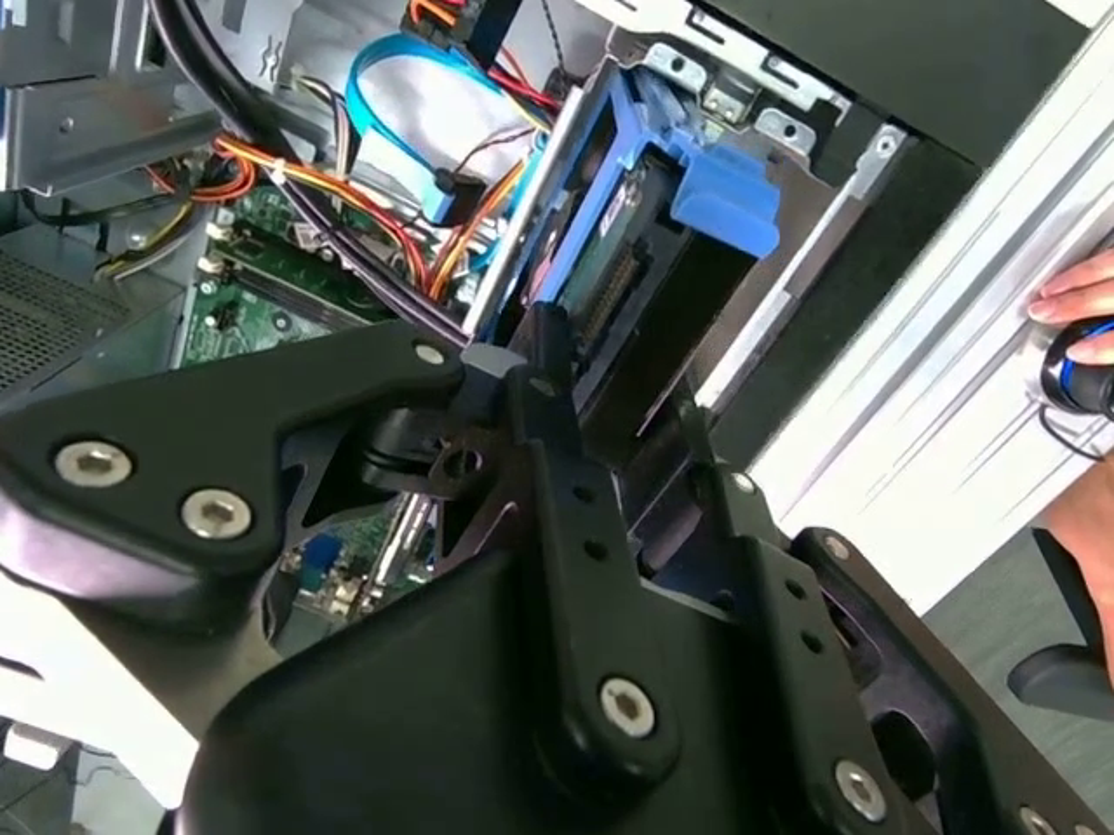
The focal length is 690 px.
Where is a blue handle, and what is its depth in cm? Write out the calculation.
Position in the image: (724, 197)
Opposite edges: (683, 176), (777, 217)
Apparent span = √((777 − 683)² + (217 − 176)²) = 103 px
Real span ≈ 1.8 cm
Depth = focal length × real span / apparent span = 690 × 1.8 / 103 = 12.1 cm
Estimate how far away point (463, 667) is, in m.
0.069
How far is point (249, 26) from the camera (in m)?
0.276
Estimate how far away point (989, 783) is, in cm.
8.0
